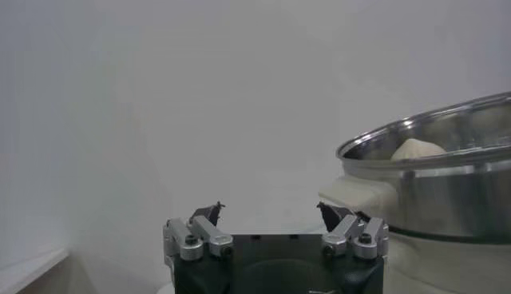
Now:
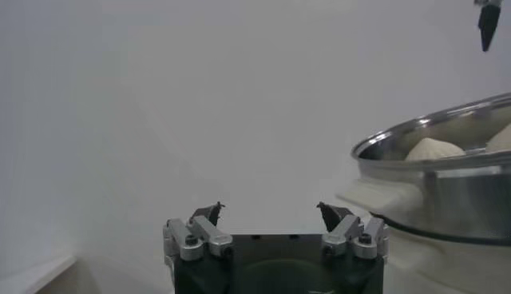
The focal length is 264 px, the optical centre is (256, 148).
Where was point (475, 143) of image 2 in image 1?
[456, 143]
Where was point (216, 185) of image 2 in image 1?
[209, 182]
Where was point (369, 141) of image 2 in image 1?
[354, 142]
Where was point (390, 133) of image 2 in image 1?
[376, 133]
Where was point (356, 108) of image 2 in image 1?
[347, 107]
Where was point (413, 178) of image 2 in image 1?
[392, 177]
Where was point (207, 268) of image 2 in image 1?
on the gripper
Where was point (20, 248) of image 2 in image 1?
[13, 242]
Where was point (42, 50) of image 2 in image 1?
[35, 46]
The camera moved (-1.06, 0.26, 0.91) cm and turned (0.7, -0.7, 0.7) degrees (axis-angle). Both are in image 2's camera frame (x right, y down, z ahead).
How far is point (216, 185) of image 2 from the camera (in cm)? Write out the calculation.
In image 1: (209, 182)
Lens distortion: small
Corrected for the turn = (209, 182) rotated by (-0.7, 0.7, -0.7) degrees = (213, 186)
Shift in x = 213 - 216 = -3 px, too small to triangulate
Depth: about 62.3 cm
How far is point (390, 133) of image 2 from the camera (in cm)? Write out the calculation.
In image 1: (376, 133)
Lens distortion: small
Corrected for the turn = (376, 133) rotated by (-0.7, 0.7, -0.7) degrees = (380, 135)
Shift in x = 380 - 390 = -10 px
Pixels from centre = 380 - 256 = 124 px
Depth = (focal length * move right - pixels from centre * move ahead) / shift = (264 * (-1.06) - 124 * 0.91) / (-10) = (-279.84 - 112.84) / (-10) = -392.68 / (-10) = 39.3 cm
